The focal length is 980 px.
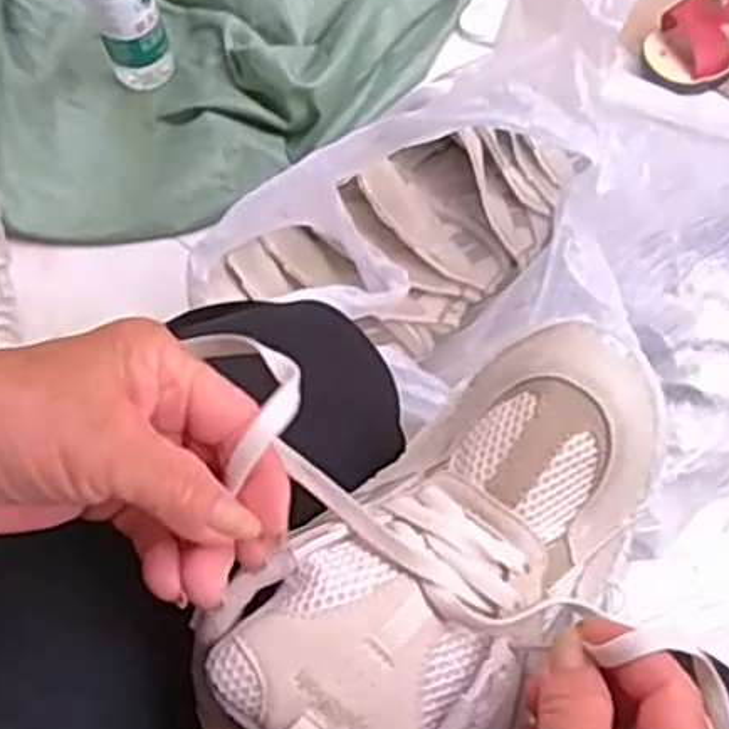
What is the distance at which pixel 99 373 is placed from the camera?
0.951 feet

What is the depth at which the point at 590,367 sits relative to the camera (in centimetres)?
35.1

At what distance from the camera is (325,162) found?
0.661 metres

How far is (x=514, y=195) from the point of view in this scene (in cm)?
83.2

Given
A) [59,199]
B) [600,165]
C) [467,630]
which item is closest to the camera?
[467,630]

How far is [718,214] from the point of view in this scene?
2.179 ft

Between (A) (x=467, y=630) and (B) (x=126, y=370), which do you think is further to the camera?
(A) (x=467, y=630)

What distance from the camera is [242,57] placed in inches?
38.17

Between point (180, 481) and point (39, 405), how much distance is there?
46 mm

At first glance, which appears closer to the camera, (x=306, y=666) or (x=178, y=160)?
(x=306, y=666)

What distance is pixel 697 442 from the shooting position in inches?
25.35

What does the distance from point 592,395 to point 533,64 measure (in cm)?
29.6

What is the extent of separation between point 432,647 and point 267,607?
5.9 centimetres

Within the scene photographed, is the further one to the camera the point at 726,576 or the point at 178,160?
the point at 178,160

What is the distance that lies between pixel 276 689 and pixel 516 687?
84mm

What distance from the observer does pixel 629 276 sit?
663mm

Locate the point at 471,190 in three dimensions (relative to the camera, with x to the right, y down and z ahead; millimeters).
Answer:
(90, -145, 835)

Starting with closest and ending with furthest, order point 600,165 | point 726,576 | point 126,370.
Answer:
point 126,370, point 600,165, point 726,576

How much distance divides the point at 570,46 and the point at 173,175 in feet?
1.636

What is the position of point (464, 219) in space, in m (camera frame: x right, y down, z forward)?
(0.083, -0.120, 0.826)

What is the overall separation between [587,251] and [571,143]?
74mm

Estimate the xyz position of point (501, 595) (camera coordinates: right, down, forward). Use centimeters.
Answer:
(4.8, 8.0, 33.6)

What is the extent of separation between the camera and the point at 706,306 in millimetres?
680
